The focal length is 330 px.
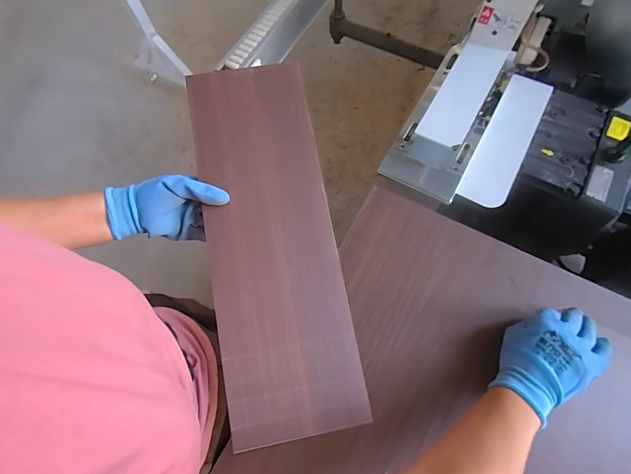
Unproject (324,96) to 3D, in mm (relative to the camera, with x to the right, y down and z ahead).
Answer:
(53, -784, 1863)

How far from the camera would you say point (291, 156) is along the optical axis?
1.561 feet

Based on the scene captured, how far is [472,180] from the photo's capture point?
59.4cm

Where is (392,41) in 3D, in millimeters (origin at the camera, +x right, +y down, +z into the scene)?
(248, -632, 1077)

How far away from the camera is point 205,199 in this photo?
425 millimetres

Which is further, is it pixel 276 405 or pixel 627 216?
pixel 627 216

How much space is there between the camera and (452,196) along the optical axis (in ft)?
1.84

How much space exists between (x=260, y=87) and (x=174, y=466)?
1.495 ft

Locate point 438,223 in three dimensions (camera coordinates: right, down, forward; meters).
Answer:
(0.206, -0.023, 0.555)

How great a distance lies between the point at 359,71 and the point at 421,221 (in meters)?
1.63

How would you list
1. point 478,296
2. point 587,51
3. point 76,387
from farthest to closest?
point 587,51, point 478,296, point 76,387

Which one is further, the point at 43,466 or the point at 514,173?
the point at 514,173

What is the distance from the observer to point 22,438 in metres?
0.18

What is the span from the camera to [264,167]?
0.47 metres

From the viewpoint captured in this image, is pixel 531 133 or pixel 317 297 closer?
pixel 317 297

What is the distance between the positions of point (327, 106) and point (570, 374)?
1700 millimetres

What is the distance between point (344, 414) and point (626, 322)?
0.43m

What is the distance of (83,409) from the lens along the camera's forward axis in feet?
0.72

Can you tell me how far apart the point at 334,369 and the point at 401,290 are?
6.86 inches

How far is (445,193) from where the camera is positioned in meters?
0.57

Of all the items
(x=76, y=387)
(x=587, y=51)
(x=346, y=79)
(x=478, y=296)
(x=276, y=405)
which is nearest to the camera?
(x=76, y=387)

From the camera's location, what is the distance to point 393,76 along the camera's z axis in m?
1.86

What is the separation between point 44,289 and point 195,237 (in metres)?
0.23
